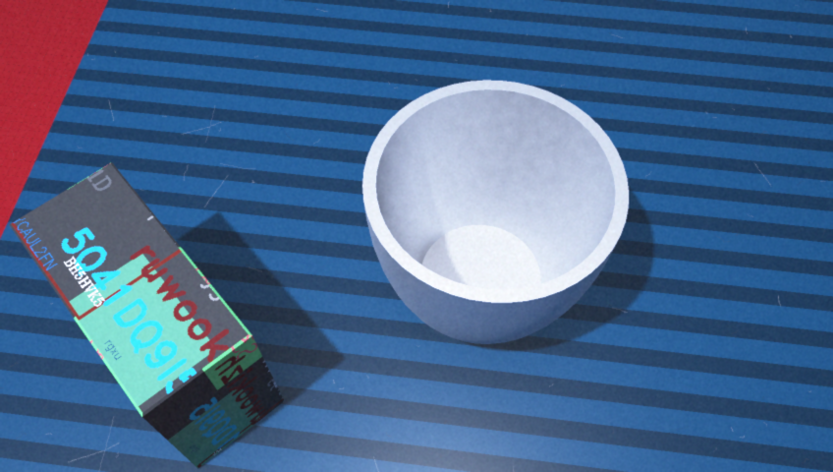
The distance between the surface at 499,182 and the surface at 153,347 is 17 cm.
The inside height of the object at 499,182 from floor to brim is 8 cm.
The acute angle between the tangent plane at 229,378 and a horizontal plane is 90 degrees.
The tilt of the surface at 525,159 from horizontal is 79 degrees.
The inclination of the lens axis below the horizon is 60 degrees.
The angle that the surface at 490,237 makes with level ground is 0 degrees.
